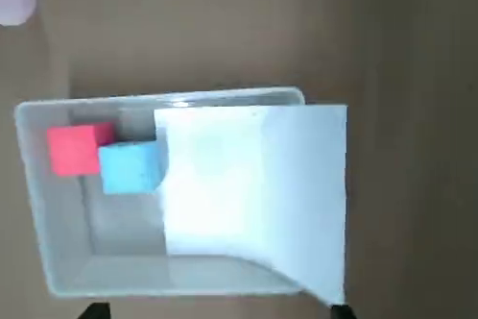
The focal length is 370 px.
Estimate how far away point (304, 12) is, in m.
0.46
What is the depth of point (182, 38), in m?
0.47
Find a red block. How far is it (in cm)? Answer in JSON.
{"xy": [79, 147], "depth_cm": 45.4}
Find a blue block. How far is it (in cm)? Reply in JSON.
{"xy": [131, 165], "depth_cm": 45.7}
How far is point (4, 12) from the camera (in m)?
0.44
